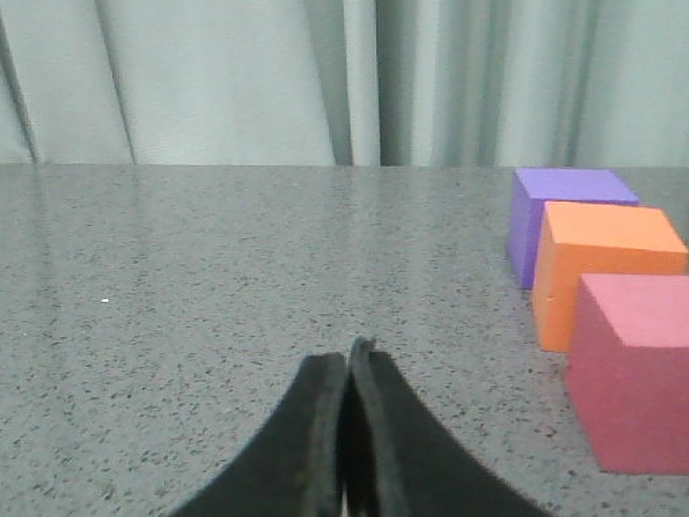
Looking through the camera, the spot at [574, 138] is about 0.67 metres away.
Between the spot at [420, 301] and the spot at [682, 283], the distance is 0.15 metres.
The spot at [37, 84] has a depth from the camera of 0.62 metres.
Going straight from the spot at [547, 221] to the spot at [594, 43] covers 0.36 metres.
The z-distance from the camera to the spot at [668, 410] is 0.25 metres.
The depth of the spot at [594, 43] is 0.63 metres.
